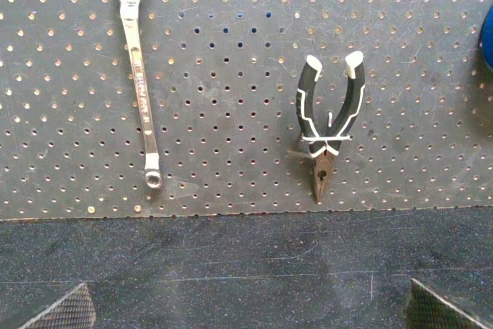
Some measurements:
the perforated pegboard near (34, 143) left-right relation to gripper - left
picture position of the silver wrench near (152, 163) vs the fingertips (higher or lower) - higher
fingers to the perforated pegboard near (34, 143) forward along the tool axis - 22.9 centimetres
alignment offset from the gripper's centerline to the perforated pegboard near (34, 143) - 22.7 centimetres to the left, 3.9 centimetres down
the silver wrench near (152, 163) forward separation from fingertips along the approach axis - 22.3 centimetres
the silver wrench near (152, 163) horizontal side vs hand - left
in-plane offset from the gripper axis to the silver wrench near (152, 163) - 10.3 centimetres to the left, 5.6 centimetres down
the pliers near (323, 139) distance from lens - 30.5 centimetres
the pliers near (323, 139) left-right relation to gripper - right
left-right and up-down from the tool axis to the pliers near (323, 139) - 6.4 centimetres to the right, 2.7 centimetres down
